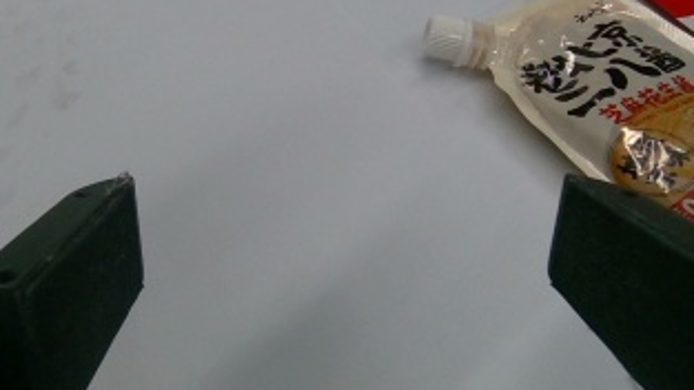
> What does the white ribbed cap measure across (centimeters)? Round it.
approx. 2 centimetres
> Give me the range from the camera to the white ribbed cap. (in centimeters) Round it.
approx. 20 centimetres
